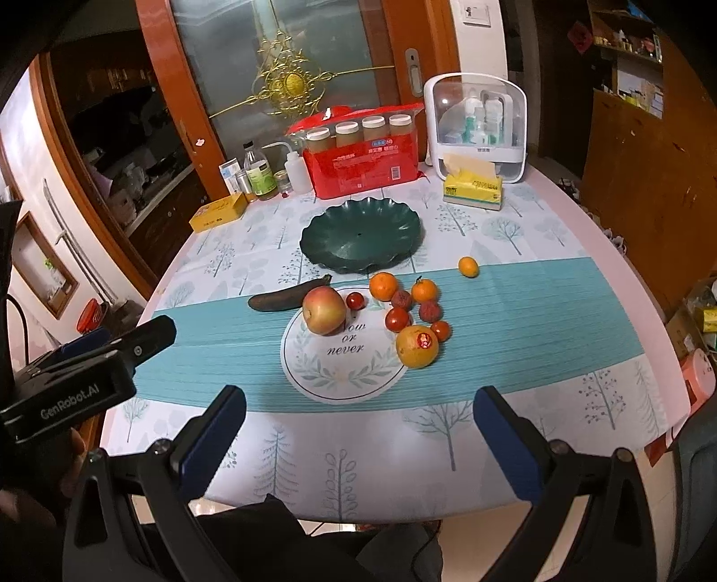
1. If I exchange the positions of the big orange at 382,285 and the yellow tissue pack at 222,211, which way does the big orange at 382,285 travel in this photo, right or left?
Left.
2. Which vertical edge of the picture, left or right, is nearest to the yellow tissue pack?
Left.
3. If this picture were rotated 90 degrees clockwise, which of the gold filigree ornament or the apple would be further left?
The apple.
